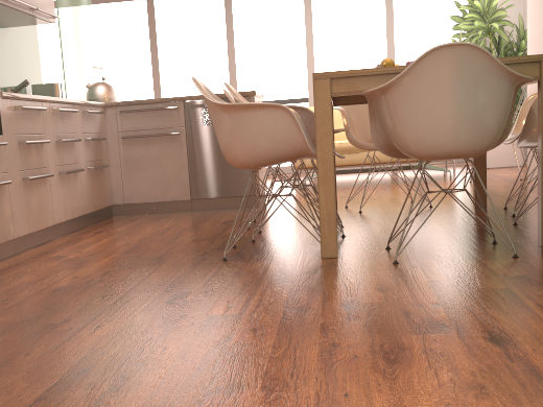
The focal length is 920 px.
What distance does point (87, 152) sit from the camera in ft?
22.2

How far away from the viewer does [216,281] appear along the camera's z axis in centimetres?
371

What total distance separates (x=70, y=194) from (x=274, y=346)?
159 inches

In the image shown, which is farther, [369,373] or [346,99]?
[346,99]

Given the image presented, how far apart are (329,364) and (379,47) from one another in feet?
33.9

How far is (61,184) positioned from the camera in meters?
6.07

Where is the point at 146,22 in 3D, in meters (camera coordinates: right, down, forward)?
(-1.65, -2.36, 12.43)

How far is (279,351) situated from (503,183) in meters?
6.17

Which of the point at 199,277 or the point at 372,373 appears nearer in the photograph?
the point at 372,373

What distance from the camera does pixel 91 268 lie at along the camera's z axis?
14.2 ft

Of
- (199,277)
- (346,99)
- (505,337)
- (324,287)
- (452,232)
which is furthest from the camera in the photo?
(346,99)

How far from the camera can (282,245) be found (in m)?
4.76

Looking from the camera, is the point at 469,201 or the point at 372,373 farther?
the point at 469,201

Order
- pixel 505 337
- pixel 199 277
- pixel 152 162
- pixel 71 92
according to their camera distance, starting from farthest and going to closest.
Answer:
pixel 71 92, pixel 152 162, pixel 199 277, pixel 505 337

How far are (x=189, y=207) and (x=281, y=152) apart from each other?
3.20 meters

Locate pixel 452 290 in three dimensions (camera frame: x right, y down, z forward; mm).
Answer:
(617, 300, 3187)

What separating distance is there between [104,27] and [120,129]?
215 inches

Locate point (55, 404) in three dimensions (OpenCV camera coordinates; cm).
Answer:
(-49, 45, 203)

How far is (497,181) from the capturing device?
28.1 feet

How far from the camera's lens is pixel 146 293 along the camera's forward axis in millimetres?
3502

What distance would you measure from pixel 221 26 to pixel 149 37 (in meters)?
0.96

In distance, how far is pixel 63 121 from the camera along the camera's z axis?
20.4ft

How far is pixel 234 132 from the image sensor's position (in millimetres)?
4300
